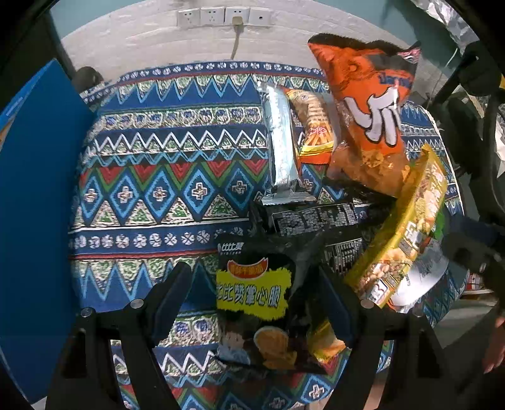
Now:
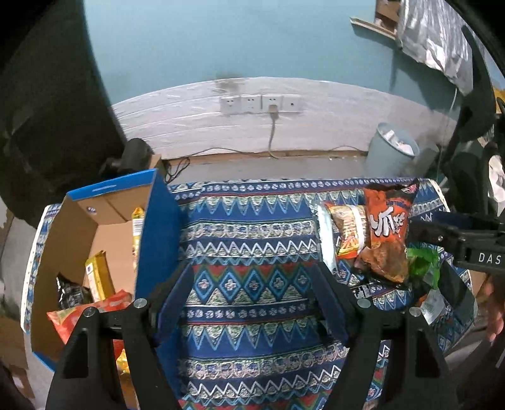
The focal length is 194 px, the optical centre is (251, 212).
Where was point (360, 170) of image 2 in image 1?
hidden
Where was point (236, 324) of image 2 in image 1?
[130, 258]
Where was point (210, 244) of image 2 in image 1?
[107, 140]
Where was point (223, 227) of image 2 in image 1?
[130, 117]
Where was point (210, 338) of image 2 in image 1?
[96, 280]
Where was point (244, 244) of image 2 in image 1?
[153, 135]
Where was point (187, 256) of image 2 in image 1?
[83, 162]
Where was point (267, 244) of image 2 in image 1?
[188, 135]
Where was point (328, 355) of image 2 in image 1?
hidden
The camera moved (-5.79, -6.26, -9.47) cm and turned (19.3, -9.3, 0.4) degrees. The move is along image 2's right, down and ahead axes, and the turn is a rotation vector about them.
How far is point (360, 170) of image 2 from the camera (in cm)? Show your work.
In image 1: hidden, so can't triangulate
Depth by eye ≈ 88.8 cm
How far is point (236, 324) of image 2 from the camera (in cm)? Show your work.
In image 1: (130, 258)
Lens distortion: too large to triangulate
Depth by eye ≈ 22.3 cm
